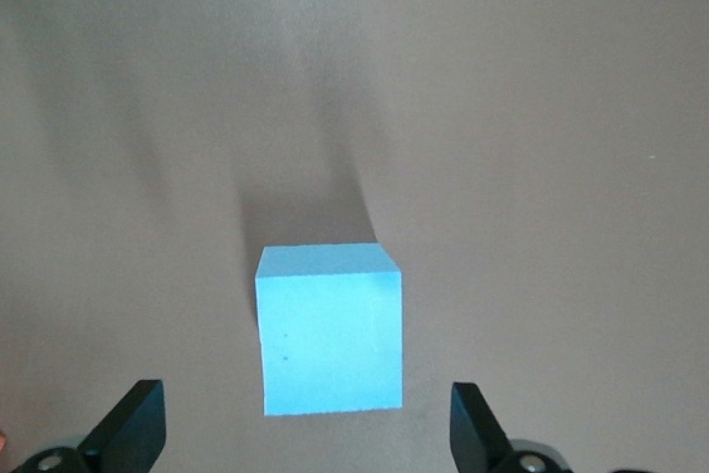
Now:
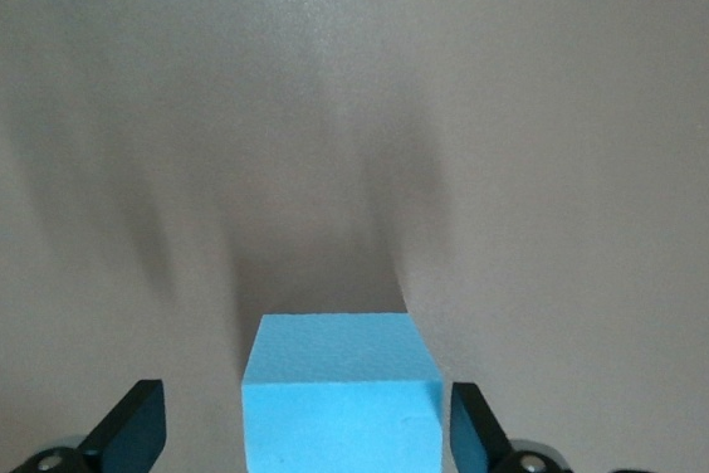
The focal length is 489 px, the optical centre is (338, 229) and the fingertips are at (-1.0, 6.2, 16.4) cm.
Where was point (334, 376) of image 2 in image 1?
[323, 272]
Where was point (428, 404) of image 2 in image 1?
[391, 290]
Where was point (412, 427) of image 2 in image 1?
[380, 307]
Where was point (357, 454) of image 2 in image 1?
[341, 329]
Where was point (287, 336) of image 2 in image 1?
[285, 256]
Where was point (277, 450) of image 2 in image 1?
[282, 328]
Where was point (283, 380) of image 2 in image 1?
[286, 274]
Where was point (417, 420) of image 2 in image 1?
[384, 302]
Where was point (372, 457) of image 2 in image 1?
[352, 331]
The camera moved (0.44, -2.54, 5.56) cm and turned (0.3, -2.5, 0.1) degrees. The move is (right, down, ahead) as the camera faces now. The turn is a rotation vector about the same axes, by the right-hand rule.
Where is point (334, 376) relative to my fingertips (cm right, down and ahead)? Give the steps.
In image 1: (323, 272)
Lens distortion: small
Corrected for the turn = (323, 272) rotated by (-0.3, 2.5, -0.1) degrees = (344, 275)
Parallax in y = 275 - 376 = -101 px
Pixels from centre = 275 - 229 = 46 px
Depth = (focal length · move down - pixels from centre · move ahead) / parallax = (489 · (-2.54) - 46 · 5.56) / (-101) = (-1242.06 - 255.76) / (-101) = -1497.82 / (-101) = 14.8 cm
Right of the camera = (x - centre x) · depth / focal length = (334 - 338) · 14.8 / 489 = -0.1 cm
Down from the camera = (y - centre y) · depth / focal length = (376 - 229) · 14.8 / 489 = 4.4 cm
From the fingertips = (right, down, depth) - fingertips = (-0.1, 4.4, 14.8) - (-1.0, 6.2, 16.4) = (0.9, -1.8, -1.6) cm
Would the fingertips close on that exact spot? no
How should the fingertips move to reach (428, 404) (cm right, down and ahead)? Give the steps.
In image 1: (391, 290)
Lens distortion: small
Corrected for the turn = (391, 290) rotated by (-0.3, 2.5, -0.1) degrees = (413, 293)
Parallax in y = 293 - 404 = -111 px
Pixels from centre = 293 - 229 = 64 px
Depth = (focal length · move down - pixels from centre · move ahead) / parallax = (489 · (-2.54) - 64 · 5.56) / (-111) = (-1242.06 - 355.84) / (-111) = -1597.9 / (-111) = 14.4 cm
Right of the camera = (x - centre x) · depth / focal length = (428 - 338) · 14.4 / 489 = 2.7 cm
Down from the camera = (y - centre y) · depth / focal length = (404 - 229) · 14.4 / 489 = 5.2 cm
From the fingertips = (right, down, depth) - fingertips = (2.7, 5.2, 14.4) - (-1.0, 6.2, 16.4) = (3.7, -1.0, -2.0) cm
Would the fingertips close on that exact spot? maybe
